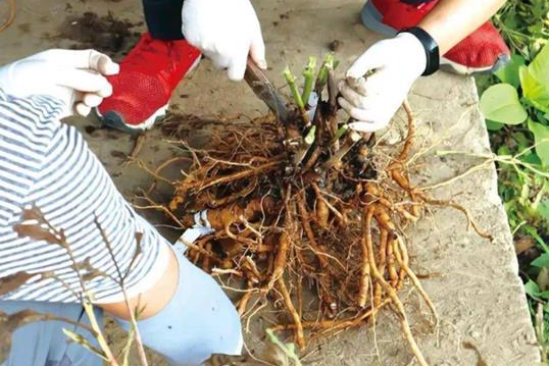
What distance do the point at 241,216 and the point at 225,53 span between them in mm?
290

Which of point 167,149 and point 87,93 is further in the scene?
point 167,149

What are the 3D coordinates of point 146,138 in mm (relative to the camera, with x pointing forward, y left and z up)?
(1557, 269, 94)

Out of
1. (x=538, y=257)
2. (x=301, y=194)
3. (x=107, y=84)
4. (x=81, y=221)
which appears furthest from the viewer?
(x=538, y=257)

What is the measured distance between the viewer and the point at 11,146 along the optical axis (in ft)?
2.32

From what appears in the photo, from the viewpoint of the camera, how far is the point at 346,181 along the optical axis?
1.36 meters

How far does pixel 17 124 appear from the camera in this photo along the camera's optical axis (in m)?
0.71

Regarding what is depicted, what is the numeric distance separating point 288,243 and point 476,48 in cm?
64

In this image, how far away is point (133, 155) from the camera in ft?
5.02

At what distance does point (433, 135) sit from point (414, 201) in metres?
0.23

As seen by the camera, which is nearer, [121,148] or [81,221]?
[81,221]

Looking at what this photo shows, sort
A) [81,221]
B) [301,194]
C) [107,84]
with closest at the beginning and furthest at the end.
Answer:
1. [81,221]
2. [107,84]
3. [301,194]

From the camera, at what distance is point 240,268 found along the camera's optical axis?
1351mm

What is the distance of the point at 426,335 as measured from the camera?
1.31 m

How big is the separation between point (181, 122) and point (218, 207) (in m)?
0.26

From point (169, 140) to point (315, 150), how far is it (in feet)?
1.31

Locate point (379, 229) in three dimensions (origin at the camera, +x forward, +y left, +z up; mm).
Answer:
(1390, -195, -88)

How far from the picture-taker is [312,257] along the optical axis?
54.4 inches

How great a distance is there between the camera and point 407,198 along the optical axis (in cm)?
141

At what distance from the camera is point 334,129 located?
4.10 ft

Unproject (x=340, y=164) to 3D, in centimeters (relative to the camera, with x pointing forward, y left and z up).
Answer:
(134, -12, 3)

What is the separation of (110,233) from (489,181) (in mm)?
925
